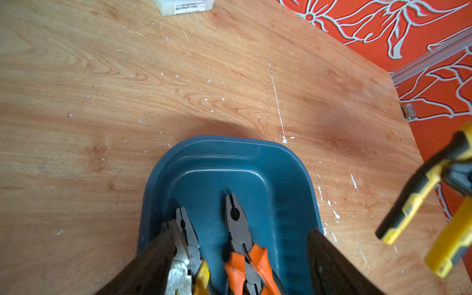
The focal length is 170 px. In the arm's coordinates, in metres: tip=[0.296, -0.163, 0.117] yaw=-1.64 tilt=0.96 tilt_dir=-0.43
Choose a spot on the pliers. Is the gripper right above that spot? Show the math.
Pliers: at (248, 267)
Going straight down, the gripper lands at: (196, 228)
Error right in the image ≈ 0.051 m
Error up in the image ≈ -0.035 m
Image right, in the arm's axes = (cos(yaw), sin(yaw)) = (cos(-1.64), sin(-1.64)) = (-0.069, -0.998)
Image up, in the arm's axes = (-sin(yaw), cos(yaw)) = (0.998, -0.069)
Move = error right * image right + error up * image up = 0.051 * (-0.069, -0.998) + (-0.035) * (0.998, -0.069) = (-0.038, -0.048) m
Target = tip + move = (0.296, -0.163) + (-0.038, -0.048) = (0.258, -0.211) m
Length of the move = sqrt((-0.038)^2 + (-0.048)^2) = 0.061 m
Lined up (within 0.02 m)? 0.061 >= 0.02, so no
